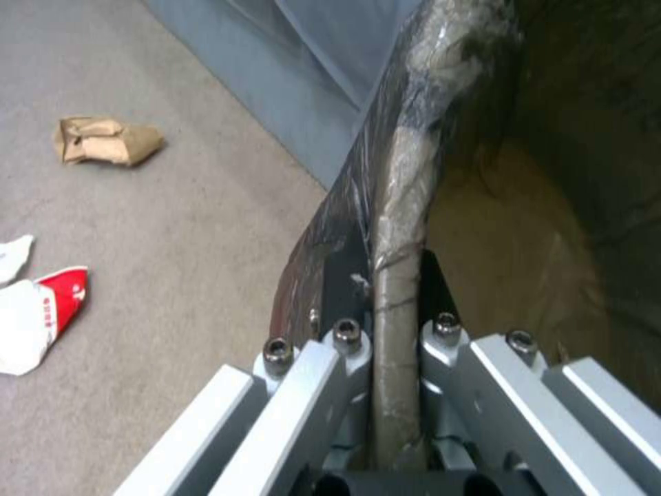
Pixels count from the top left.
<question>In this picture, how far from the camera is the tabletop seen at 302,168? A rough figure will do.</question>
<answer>Not found.</answer>
<question>How much distance separates the camera from the dark bag liner seen at 414,165? A rough figure will do.</question>
<answer>0.10 m.</answer>
